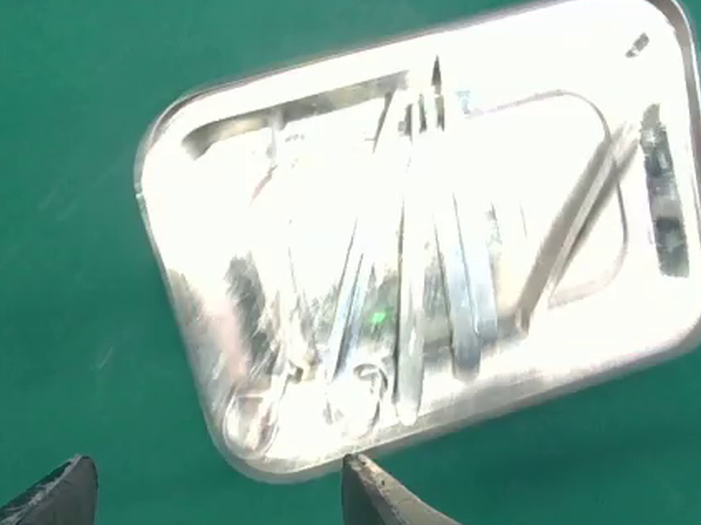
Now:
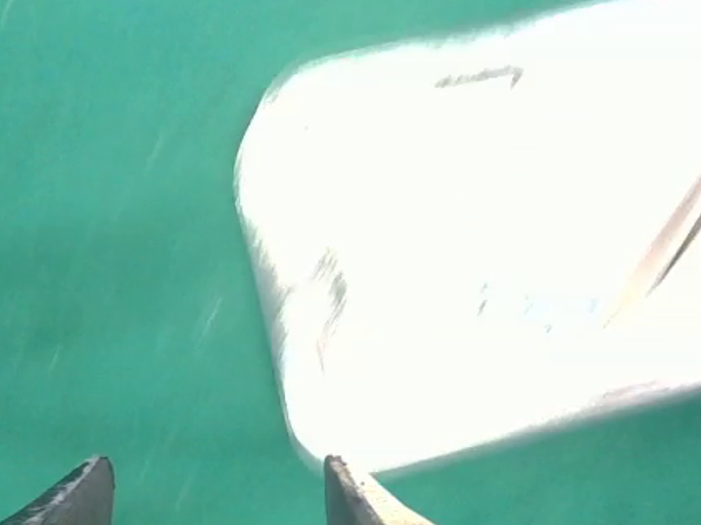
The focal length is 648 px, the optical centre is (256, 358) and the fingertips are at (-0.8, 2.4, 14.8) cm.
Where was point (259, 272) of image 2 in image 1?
[179, 303]
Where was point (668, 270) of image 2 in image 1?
[564, 271]
